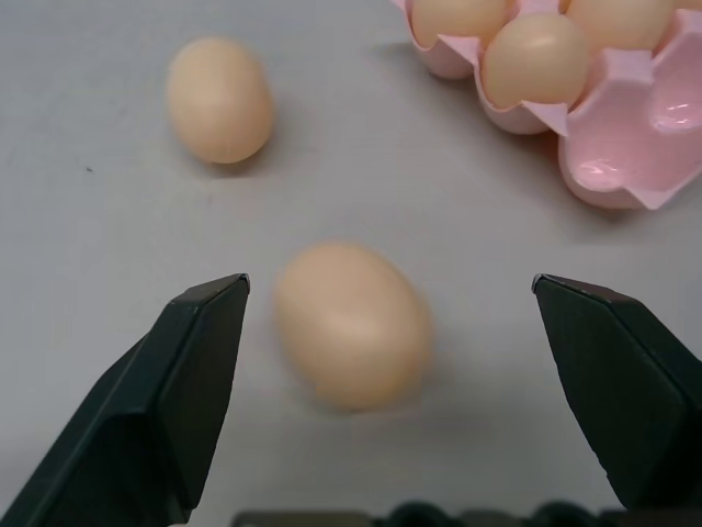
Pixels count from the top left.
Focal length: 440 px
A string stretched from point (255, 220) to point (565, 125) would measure 0.109 m.
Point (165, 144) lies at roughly 0.166 m from the camera.
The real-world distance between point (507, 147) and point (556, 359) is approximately 0.108 m.
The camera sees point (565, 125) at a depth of 0.142 m.
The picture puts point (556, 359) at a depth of 0.094 m.
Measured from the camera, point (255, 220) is 0.150 m away.
